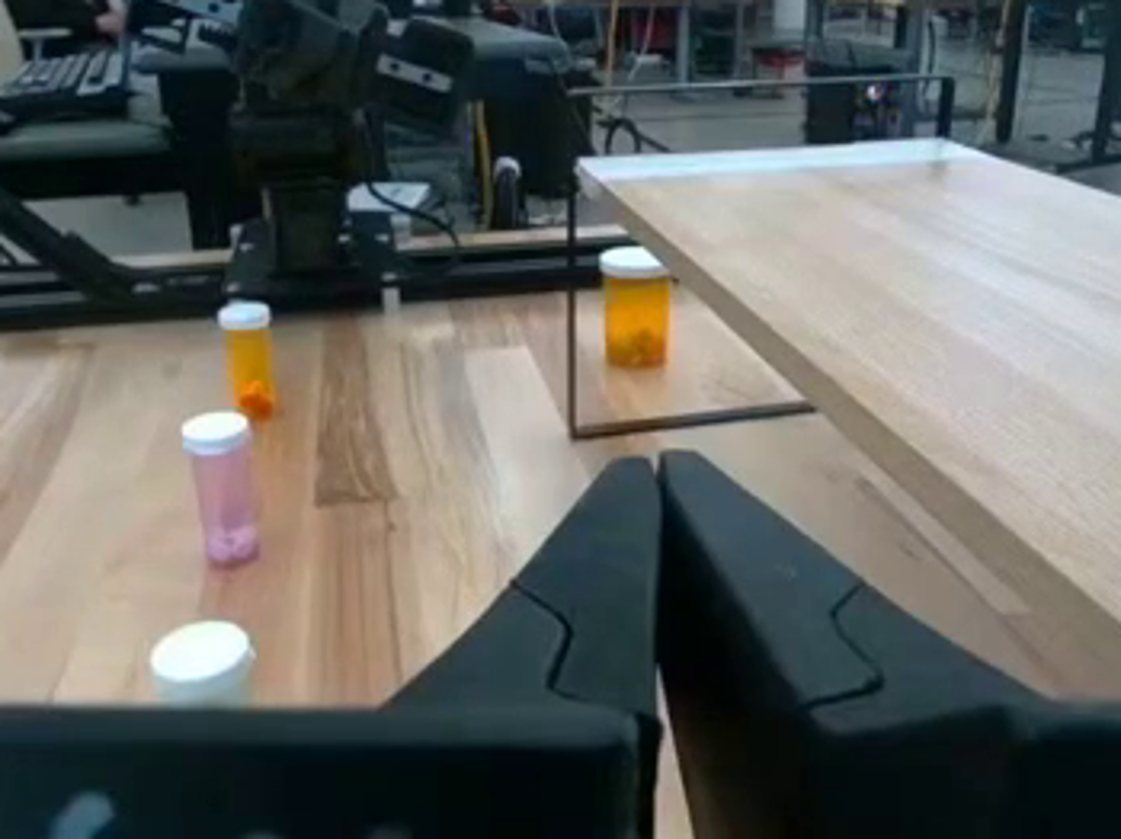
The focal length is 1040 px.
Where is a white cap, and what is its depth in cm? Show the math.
Position in the image: (203, 658)
Opposite edges: (152, 662), (251, 662)
Size in the image = 251 − 152 = 99 px
True size ≈ 2.6 cm
Distance from the camera = focal length × true size ÷ size in the image = 1040 × 2.6 ÷ 99 = 27.3 cm
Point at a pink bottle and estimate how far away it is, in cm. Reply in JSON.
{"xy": [216, 430], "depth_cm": 42.3}
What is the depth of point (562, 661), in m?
0.063
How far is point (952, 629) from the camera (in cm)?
38.3
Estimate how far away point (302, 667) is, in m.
0.374
